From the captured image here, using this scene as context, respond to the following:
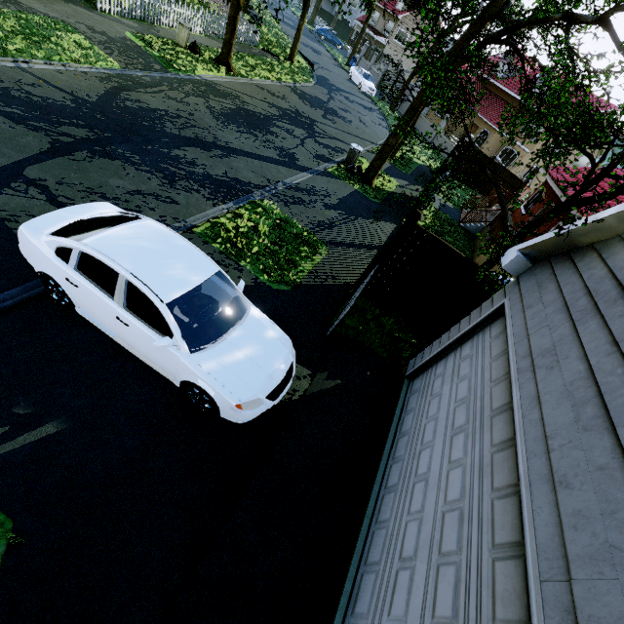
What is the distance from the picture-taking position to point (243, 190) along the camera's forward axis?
9.64m

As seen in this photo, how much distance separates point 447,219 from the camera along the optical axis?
16.3 m

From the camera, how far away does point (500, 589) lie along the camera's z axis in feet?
7.59

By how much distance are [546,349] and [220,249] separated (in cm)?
650

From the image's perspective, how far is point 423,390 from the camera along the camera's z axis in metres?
5.66

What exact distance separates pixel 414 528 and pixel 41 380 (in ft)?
16.7

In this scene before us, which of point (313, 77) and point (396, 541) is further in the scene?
point (313, 77)

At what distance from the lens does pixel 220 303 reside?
587 cm

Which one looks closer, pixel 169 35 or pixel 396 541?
pixel 396 541

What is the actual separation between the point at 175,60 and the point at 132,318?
14.7 m

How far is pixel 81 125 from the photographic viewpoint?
8.06 meters

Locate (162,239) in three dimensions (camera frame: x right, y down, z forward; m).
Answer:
(-2.30, -1.11, 4.79)

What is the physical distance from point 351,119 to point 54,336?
75.0 feet

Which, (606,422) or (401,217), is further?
(401,217)

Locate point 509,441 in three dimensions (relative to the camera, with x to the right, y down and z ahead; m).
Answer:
(2.00, 1.31, 3.17)

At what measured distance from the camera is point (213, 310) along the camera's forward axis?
5461 mm

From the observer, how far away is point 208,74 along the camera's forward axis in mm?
14578

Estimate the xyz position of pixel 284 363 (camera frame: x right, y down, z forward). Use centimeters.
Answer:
(-45, 82, 502)

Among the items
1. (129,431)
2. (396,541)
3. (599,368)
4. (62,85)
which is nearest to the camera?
(599,368)

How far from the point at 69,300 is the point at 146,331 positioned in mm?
1508

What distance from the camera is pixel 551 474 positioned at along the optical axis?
242 centimetres

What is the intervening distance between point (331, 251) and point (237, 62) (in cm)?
1538

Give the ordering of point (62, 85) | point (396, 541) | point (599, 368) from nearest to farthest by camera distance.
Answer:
point (599, 368)
point (396, 541)
point (62, 85)
